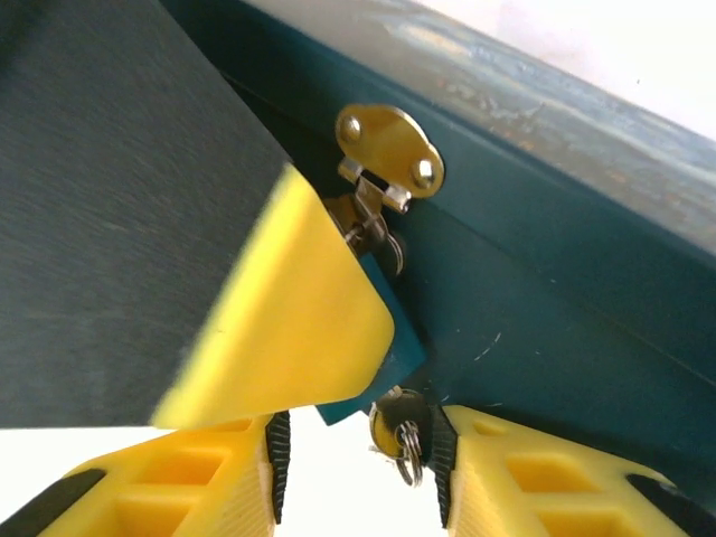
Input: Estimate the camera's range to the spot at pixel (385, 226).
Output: The spot at pixel (385, 226) has a depth from the camera of 8 centimeters.
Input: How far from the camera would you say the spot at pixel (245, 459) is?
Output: Relative to the camera, the spot at pixel (245, 459) sits at a depth of 7 centimeters.
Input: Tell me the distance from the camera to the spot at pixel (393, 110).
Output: The spot at pixel (393, 110) appears at a camera distance of 7 centimeters.
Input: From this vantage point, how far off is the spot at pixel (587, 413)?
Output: The picture puts the spot at pixel (587, 413) at a depth of 8 centimeters.
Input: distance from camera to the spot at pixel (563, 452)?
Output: The depth at the spot at pixel (563, 452) is 7 centimeters.
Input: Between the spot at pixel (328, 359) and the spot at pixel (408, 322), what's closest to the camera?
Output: Looking at the spot at pixel (328, 359) and the spot at pixel (408, 322), what sits nearer the lens is the spot at pixel (328, 359).
